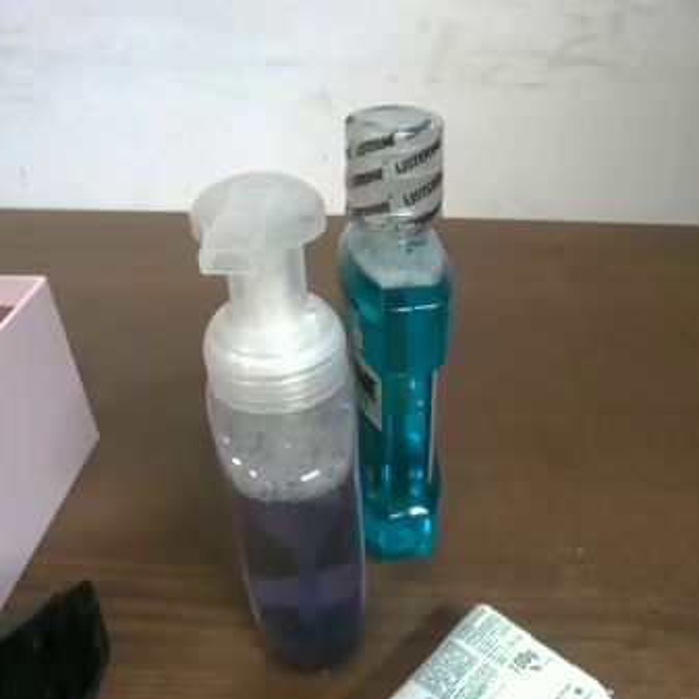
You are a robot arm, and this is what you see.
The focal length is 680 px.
How far must I translate sideways so my jaws align with the teal mouthwash bottle seen at x=393, y=252? Reply in plain English.
My estimate is 0.011 meters left.
Based on the wrist camera, what up or down move of the end effector aligns it with the teal mouthwash bottle seen at x=393, y=252? Reply in plain English.
0.017 meters up in the tool frame.
how far till the fingertips are even with the foam pump bottle seen at x=281, y=411
Reply in plain English.
0.092 meters from the fingertips.
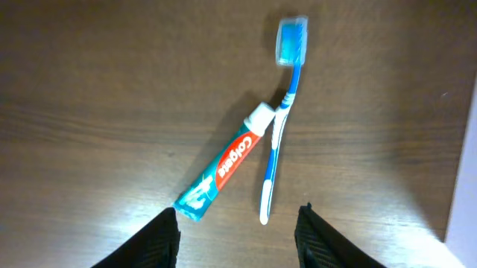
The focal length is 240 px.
How far must I translate sideways so my jaws align with the toothbrush? Reply in plain English.
My estimate is 0.043 meters right.
Based on the wrist camera, what up or down move of the end effector aligns it with the toothbrush? Reply in plain English.
0.047 meters up in the tool frame.
how far till the fingertips are even with the toothpaste tube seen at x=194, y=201
Reply in plain English.
0.117 meters from the fingertips.
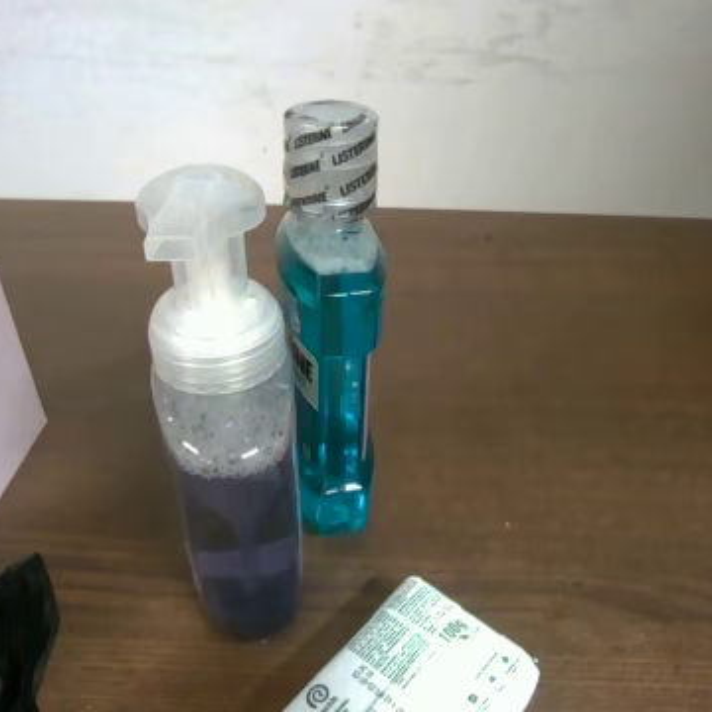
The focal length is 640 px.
How far must I translate sideways so my jaws align with the foam pump bottle seen at x=218, y=345? Reply in plain English.
My estimate is 0.041 meters left.
Based on the wrist camera, what up or down move of the end effector aligns it with the white packet? Reply in plain English.
0.105 meters down in the tool frame.
how far till the fingertips are even with the foam pump bottle seen at x=218, y=345
Reply in plain English.
0.094 meters from the fingertips.
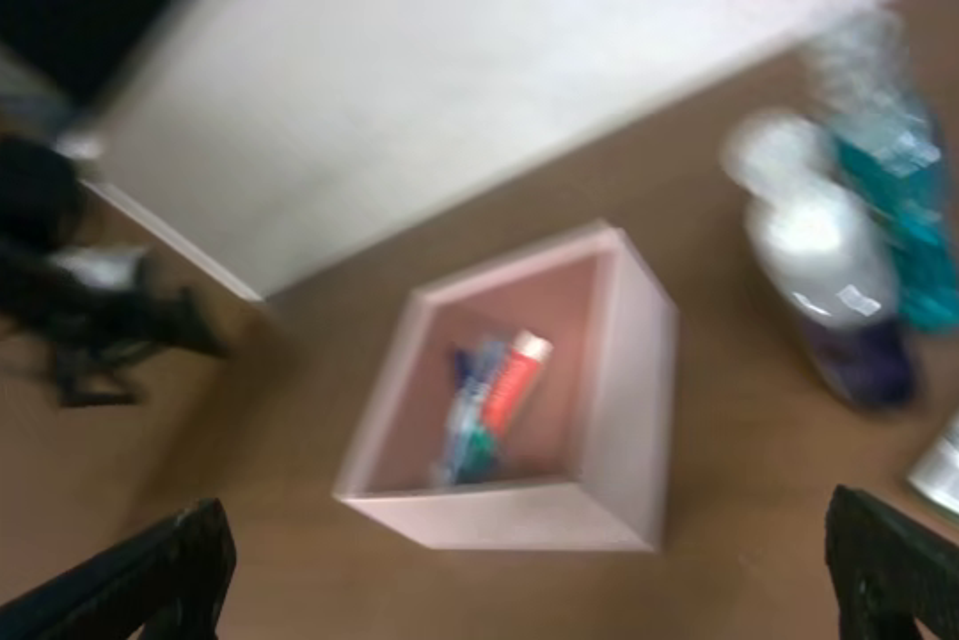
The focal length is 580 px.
How far must I translate sideways so my jaws align with the foam pump bottle seen at x=814, y=233? Reply in plain English.
My estimate is 0.128 meters right.
Based on the wrist camera, what up or down move of the end effector aligns it with the foam pump bottle seen at x=814, y=233? Reply in plain English.
0.004 meters up in the tool frame.
how far till the fingertips are even with the foam pump bottle seen at x=814, y=233
Reply in plain English.
0.162 meters from the fingertips.
